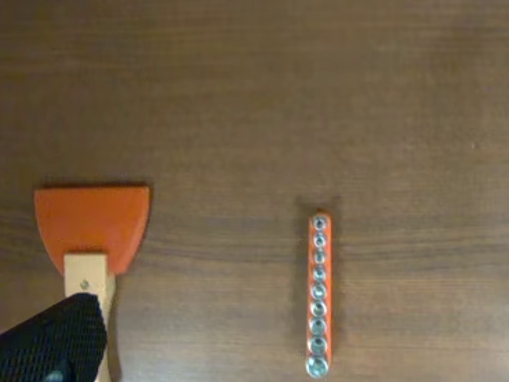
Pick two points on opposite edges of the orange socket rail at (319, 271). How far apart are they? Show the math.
Actual size ≈ 12.2 cm
Endpoints: (319, 213), (319, 377)
Size in the image = 377 − 213 = 164 px
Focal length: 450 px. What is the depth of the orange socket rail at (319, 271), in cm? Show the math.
Distance from the camera = focal length × actual size / size in the image = 450 × 12.2 / 164 = 33.5 cm
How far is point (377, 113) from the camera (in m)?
0.35
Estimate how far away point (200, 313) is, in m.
0.36
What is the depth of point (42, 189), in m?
0.37
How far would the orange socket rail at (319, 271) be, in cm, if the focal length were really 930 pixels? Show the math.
Distance from the camera = focal length × actual size / size in the image = 930 × 12.2 / 164 = 69.2 cm
